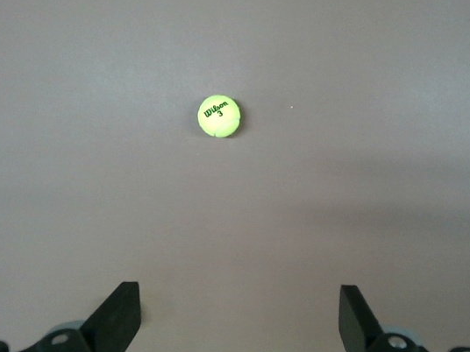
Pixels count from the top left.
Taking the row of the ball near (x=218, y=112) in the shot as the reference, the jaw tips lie below it.
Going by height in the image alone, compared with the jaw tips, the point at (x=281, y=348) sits lower.
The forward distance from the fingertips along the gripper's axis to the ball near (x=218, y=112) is 38.5 cm.
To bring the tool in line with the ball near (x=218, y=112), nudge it left.
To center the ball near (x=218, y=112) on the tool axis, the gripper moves 5.8 cm left and 12.8 cm up.
